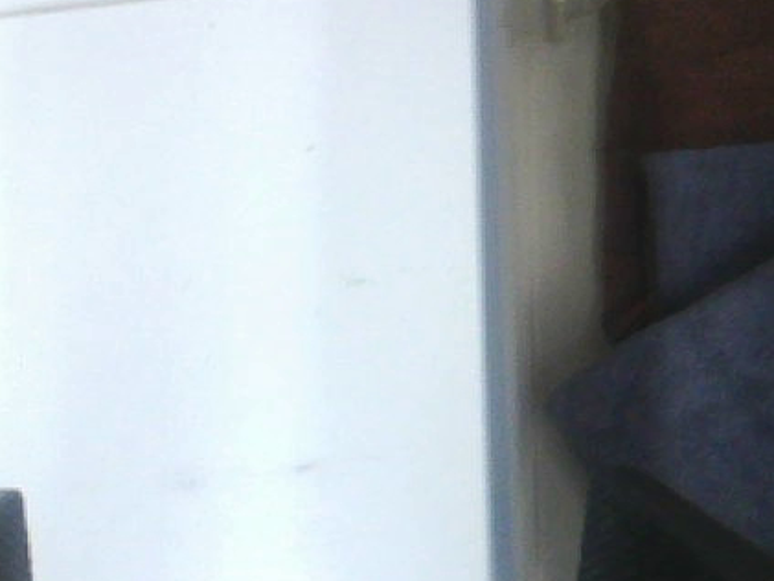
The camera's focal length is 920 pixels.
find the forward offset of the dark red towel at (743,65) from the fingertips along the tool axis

272 millimeters

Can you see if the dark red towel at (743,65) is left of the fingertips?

no

